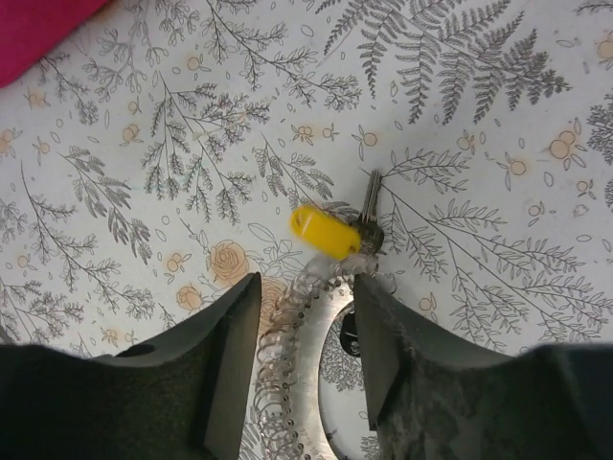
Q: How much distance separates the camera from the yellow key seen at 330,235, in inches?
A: I'd say 9.2 inches.
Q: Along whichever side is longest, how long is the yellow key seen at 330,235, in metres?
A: Around 0.049 metres, longest side.
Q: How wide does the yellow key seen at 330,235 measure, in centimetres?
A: Around 2.2 centimetres across.
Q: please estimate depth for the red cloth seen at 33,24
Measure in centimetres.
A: It's about 26.7 centimetres away.
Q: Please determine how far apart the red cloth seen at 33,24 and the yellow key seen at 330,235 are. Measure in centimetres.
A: About 26.3 centimetres apart.
